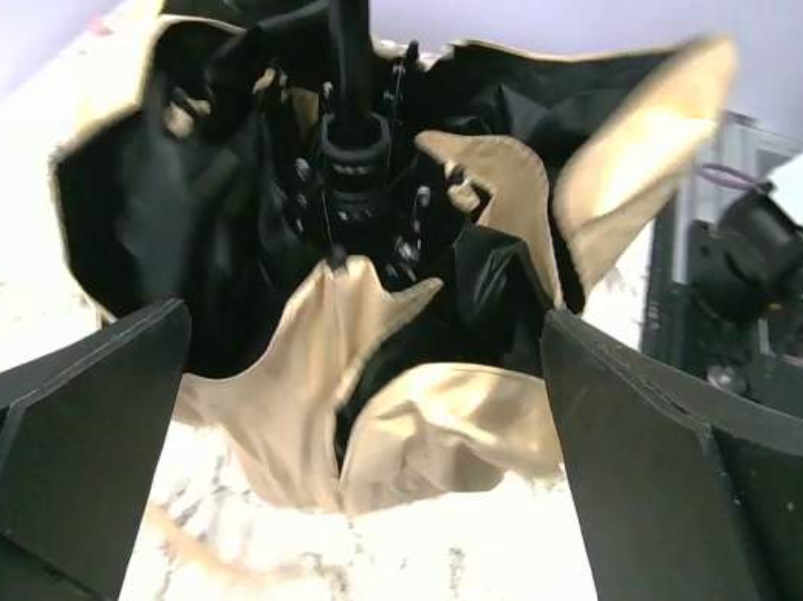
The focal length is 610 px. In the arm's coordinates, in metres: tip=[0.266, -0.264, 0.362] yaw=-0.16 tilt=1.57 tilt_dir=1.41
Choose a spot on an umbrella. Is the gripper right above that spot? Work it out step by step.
Umbrella: at (369, 374)
Where the gripper would land: (358, 326)
Gap right in the picture ≈ 0.003 m
Gap up in the picture ≈ -0.006 m
Picture right, in the arm's axes = (cos(yaw), sin(yaw)) = (cos(-0.16), sin(-0.16)) = (0.987, -0.159)
Picture up, in the arm's axes = (-sin(yaw), cos(yaw)) = (0.159, 0.987)
Move = gap right · picture right + gap up · picture up = 0.003 · (0.987, -0.159) + (-0.006) · (0.159, 0.987) = (0.002, -0.006) m
New position = tip + move = (0.266, -0.264) + (0.002, -0.006) = (0.268, -0.270) m
Length of the move = √(0.002² + (-0.006)²) = 0.006 m
Lined up (within 0.02 m)? 0.006 < 0.02, so yes
